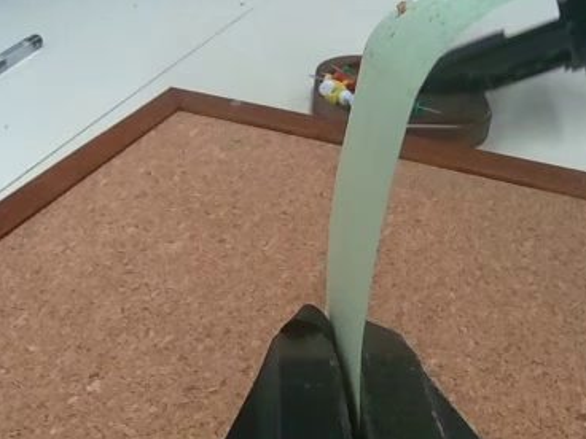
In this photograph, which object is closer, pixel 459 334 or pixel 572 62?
pixel 459 334

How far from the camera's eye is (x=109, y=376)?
0.577ft

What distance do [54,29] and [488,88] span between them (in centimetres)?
31.8

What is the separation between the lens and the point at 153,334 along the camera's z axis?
0.189 meters

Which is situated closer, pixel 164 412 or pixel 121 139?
pixel 164 412

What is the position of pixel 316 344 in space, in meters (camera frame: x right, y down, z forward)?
(0.003, 0.016, 0.077)

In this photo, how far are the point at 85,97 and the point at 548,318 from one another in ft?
0.926

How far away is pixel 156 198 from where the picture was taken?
9.99 inches

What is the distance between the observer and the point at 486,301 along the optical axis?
201 mm

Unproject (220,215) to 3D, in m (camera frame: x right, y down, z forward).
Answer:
(-0.028, -0.001, 0.242)

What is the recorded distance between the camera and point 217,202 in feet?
0.820

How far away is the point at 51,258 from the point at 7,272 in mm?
16

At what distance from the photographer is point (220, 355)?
182 mm

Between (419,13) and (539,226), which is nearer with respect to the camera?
(419,13)

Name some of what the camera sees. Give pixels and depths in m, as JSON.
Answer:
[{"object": "green note", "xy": [367, 199], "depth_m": 0.079}]

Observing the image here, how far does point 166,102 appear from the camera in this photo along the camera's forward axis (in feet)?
1.064

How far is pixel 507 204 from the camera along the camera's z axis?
0.246 m

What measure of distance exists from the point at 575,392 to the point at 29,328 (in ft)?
0.532
